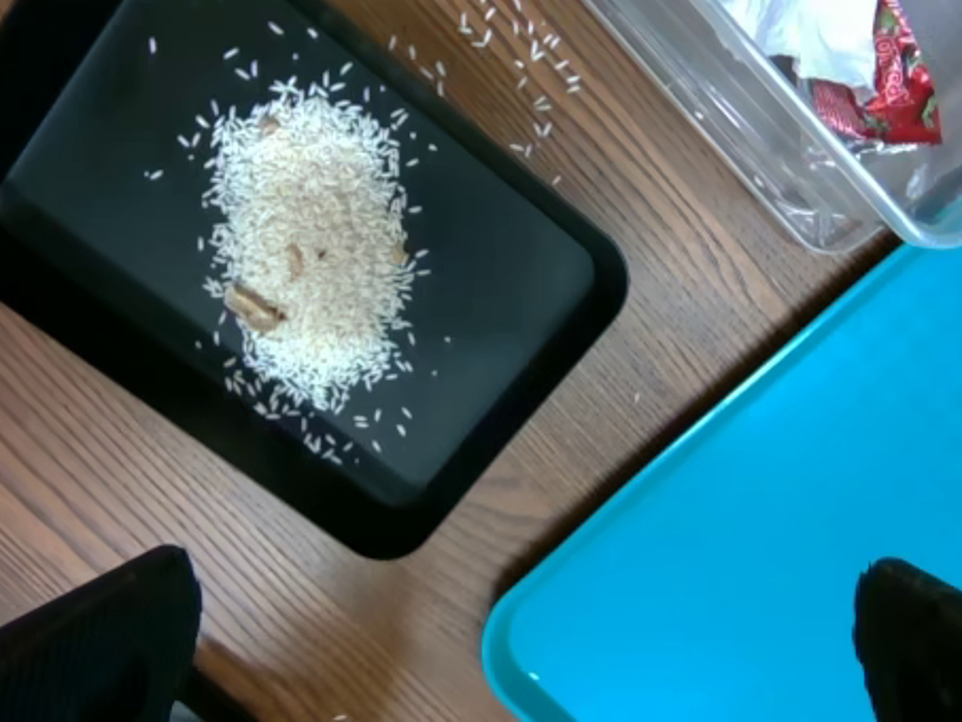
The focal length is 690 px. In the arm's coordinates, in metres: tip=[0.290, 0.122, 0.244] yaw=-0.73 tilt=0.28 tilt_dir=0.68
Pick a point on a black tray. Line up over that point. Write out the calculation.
Black tray: pixel (35, 204)
Spot straight below the gripper: (508, 320)
Gap right in the picture ≈ -0.224 m
Gap up in the picture ≈ 0.054 m
Picture right, in the arm's axes = (cos(yaw), sin(yaw)) = (cos(-0.73), sin(-0.73)) = (0.745, -0.667)
Picture up, in the arm's axes = (-sin(yaw), cos(yaw)) = (0.667, 0.745)
Move = gap right * picture right + gap up * picture up = -0.224 * (0.745, -0.667) + 0.054 * (0.667, 0.745) = (-0.131, 0.190) m
Target = tip + move = (0.290, 0.122) + (-0.131, 0.190) = (0.159, 0.312) m
Length of the move = sqrt((-0.131)^2 + 0.190^2) = 0.231 m
Lined up before the move (within 0.02 m)? 0.231 >= 0.02, so no
